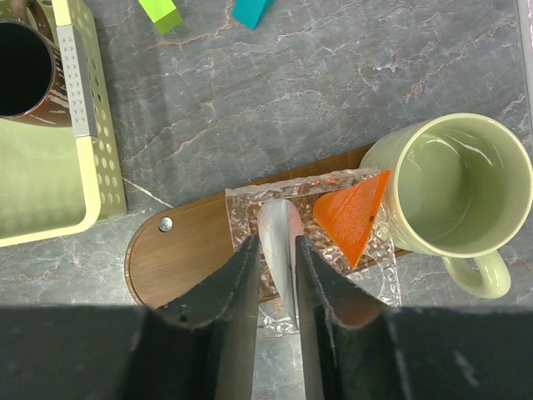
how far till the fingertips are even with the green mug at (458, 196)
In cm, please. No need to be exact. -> 11 cm.
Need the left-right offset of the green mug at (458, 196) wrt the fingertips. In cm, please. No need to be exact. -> Right 15 cm.
